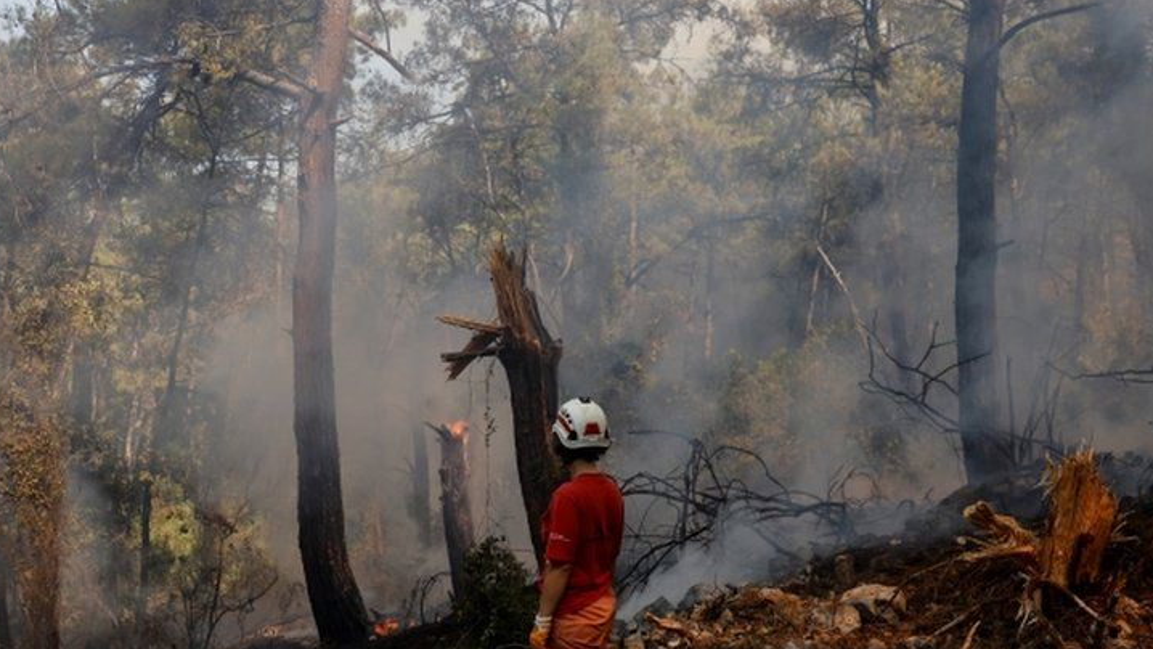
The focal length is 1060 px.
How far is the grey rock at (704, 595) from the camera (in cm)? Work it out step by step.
Endpoints: (678, 600), (733, 591)
Real span ≈ 41.4 cm
Span in pixels = √((733 - 678)² + (600 - 591)²) = 56 px
Depth = focal length · real span / span in pixels = 1060 · 41.4 / 56 = 783.6 cm
